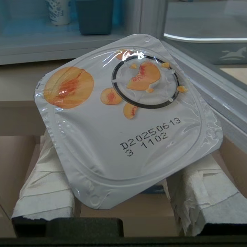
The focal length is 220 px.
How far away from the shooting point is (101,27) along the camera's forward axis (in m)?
0.503

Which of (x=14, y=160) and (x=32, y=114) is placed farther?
(x=14, y=160)

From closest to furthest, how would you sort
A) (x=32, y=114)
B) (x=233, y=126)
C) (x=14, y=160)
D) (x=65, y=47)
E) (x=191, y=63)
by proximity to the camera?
(x=233, y=126) → (x=191, y=63) → (x=32, y=114) → (x=65, y=47) → (x=14, y=160)

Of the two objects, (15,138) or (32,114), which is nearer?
(32,114)

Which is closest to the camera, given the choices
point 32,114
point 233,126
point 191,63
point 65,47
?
point 233,126

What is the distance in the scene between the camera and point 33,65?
0.511 meters

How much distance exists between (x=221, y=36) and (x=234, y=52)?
0.610 feet

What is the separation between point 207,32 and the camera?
0.689 meters

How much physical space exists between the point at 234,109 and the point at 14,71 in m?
0.448

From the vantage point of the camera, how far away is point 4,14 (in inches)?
21.48

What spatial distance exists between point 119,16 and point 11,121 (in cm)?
35.6

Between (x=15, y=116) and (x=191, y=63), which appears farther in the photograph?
(x=15, y=116)

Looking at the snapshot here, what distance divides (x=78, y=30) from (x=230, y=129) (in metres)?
0.416

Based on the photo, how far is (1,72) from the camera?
1.598ft

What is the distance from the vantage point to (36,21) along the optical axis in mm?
586

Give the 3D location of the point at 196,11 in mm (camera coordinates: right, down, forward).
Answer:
(242, -373, 768)

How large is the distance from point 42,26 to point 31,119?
272 millimetres

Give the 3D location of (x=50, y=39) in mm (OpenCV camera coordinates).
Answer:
(-171, -195, 502)

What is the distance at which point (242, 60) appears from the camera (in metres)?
0.534

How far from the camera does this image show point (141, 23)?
450 millimetres

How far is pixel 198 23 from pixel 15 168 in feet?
2.613

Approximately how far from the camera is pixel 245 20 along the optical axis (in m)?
0.741

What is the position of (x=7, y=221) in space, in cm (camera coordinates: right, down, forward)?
(-40.9, 34.4, 74.5)
